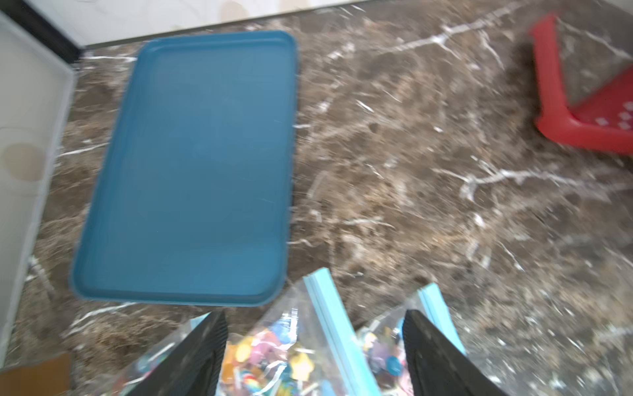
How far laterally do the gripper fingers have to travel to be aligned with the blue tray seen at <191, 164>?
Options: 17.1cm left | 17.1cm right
17.1cm left
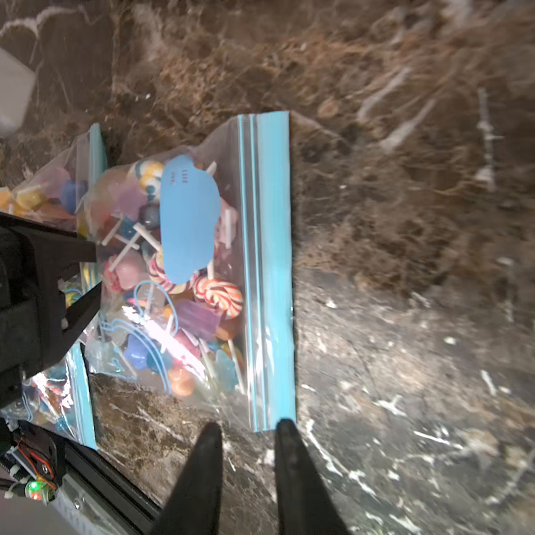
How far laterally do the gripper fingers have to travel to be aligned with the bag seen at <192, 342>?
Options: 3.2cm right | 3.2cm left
3.2cm left
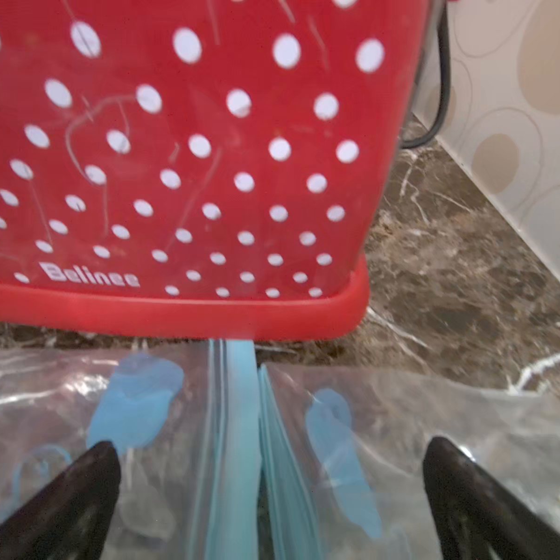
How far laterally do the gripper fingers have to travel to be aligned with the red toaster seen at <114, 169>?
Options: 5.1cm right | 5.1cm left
5.1cm left
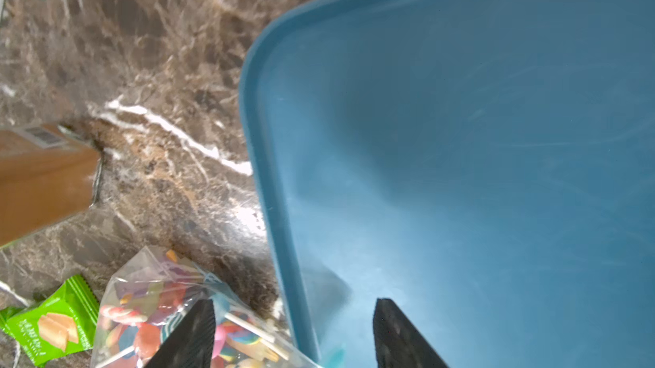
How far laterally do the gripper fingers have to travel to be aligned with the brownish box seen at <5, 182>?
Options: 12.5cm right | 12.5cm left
12.5cm left
